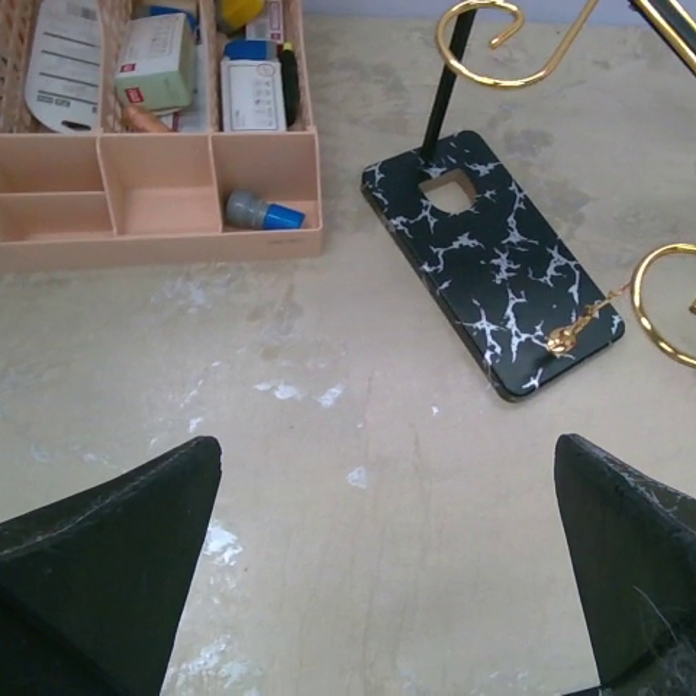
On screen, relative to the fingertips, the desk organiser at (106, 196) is higher.
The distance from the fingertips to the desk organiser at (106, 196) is 39.3 centimetres.
